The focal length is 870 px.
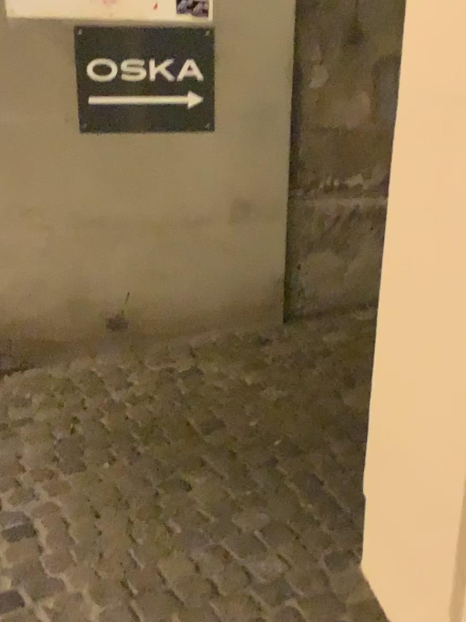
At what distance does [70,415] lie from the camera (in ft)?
10.8

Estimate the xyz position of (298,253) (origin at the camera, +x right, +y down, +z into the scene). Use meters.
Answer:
(0.31, -0.26, 4.10)

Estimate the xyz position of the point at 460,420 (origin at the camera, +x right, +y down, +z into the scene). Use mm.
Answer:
(422, 201, 1605)

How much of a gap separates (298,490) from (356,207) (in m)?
1.82

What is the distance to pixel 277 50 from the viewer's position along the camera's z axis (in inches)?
147

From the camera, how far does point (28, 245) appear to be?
3716 mm

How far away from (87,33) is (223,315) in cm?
132

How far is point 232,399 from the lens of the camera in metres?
3.35

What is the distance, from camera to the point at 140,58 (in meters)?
3.60

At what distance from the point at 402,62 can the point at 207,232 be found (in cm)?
219

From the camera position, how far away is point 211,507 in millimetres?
2583

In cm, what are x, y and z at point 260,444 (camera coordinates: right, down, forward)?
(10, 46, 296)

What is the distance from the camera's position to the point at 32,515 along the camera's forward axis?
2.58m

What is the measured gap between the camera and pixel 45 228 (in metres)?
3.72

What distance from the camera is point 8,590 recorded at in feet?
7.22
